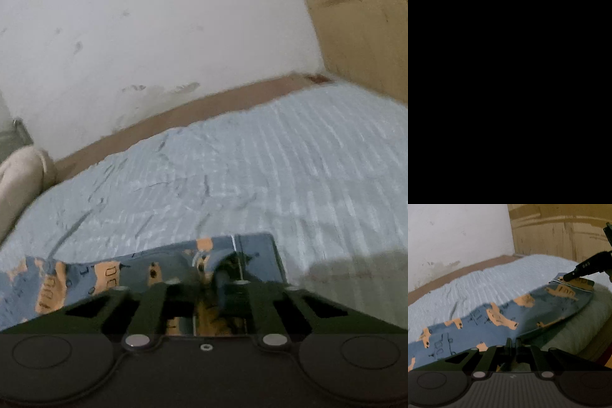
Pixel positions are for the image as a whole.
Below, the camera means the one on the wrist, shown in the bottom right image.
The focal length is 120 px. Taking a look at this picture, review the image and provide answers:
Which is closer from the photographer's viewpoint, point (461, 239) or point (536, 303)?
point (536, 303)

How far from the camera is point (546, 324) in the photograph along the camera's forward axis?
0.189m

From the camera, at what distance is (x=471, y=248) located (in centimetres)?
127.1

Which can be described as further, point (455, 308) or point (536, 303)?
point (455, 308)

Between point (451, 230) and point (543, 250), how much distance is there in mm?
1087

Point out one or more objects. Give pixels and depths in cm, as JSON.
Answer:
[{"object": "bed", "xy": [481, 282], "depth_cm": 47.8}, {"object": "pants", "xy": [484, 320], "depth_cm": 23.2}]

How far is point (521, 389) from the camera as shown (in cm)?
4.6

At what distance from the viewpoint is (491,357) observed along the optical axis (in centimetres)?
8.1

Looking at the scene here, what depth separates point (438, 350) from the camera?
177 millimetres

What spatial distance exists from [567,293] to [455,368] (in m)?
0.274

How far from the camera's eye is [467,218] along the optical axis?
3.452 feet

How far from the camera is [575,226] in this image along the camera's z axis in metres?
0.572

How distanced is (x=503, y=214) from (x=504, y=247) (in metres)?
0.486

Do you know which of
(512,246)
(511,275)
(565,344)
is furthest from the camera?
(512,246)

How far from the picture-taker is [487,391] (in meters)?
0.044

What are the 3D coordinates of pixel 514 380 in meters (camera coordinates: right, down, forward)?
(0.002, 0.039, 0.053)

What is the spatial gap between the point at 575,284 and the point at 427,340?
0.388 metres

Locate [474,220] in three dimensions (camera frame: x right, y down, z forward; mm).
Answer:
(-443, -1064, 1102)
